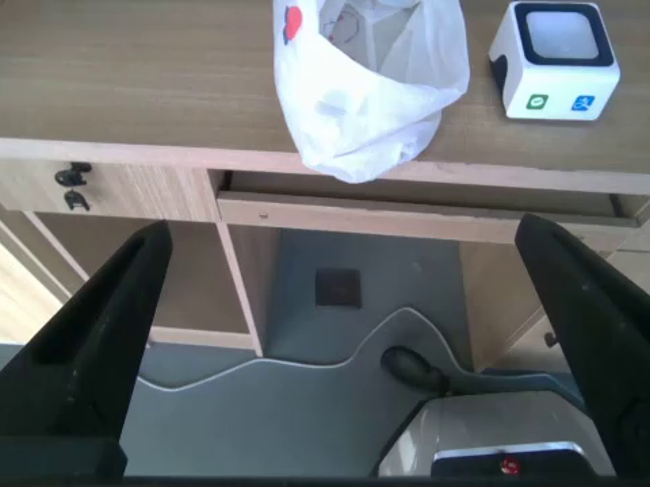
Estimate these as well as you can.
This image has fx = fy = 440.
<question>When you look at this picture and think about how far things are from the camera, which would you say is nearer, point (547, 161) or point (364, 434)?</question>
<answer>point (547, 161)</answer>
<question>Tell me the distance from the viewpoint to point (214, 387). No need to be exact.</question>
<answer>40 inches</answer>
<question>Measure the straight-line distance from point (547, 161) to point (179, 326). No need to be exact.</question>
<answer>31 inches</answer>
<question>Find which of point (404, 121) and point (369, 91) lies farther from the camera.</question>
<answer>point (404, 121)</answer>
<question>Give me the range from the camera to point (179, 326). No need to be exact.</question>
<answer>38 inches</answer>
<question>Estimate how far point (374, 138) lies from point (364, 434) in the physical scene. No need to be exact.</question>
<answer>30 inches</answer>
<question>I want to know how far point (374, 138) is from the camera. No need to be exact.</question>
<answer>16 inches</answer>
